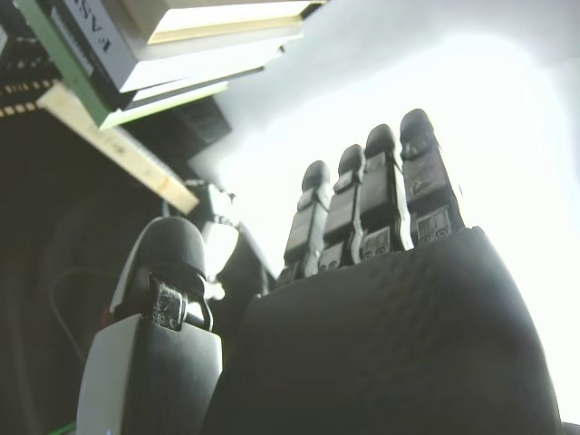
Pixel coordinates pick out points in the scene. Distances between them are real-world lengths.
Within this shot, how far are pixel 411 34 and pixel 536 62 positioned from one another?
12.9cm

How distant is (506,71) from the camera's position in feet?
0.998

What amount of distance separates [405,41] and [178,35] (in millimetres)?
260

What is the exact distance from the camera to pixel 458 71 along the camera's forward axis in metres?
0.327

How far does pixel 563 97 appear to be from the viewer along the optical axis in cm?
29.3

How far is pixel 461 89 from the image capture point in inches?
13.18

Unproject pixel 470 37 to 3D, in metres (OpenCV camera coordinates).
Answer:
(0.165, -0.199, 0.303)

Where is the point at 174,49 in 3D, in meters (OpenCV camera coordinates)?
(-0.085, -0.114, 0.185)

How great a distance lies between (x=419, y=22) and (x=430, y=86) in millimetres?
68

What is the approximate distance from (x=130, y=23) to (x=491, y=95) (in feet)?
1.116

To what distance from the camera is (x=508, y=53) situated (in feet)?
0.965

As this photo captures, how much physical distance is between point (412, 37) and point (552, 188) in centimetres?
23.8

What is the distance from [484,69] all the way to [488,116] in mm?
50

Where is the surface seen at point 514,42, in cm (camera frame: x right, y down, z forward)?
(20.1, -18.6, 28.7)

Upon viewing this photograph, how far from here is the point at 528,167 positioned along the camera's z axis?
34.6 cm

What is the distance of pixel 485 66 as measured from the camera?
1.020 ft

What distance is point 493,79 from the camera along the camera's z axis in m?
0.314

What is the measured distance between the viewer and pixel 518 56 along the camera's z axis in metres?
0.292
